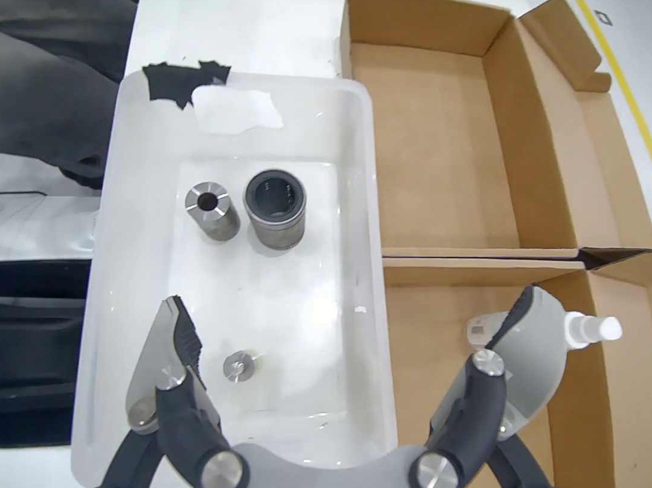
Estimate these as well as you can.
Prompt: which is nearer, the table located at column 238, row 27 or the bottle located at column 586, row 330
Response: The bottle

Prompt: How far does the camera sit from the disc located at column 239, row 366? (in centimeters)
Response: 22.9 cm

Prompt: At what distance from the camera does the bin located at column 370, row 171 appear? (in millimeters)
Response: 223 mm

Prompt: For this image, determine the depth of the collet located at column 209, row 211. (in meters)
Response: 0.247 m

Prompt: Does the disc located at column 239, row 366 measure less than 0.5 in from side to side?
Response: No

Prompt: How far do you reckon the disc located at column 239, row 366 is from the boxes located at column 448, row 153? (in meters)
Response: 0.332 m

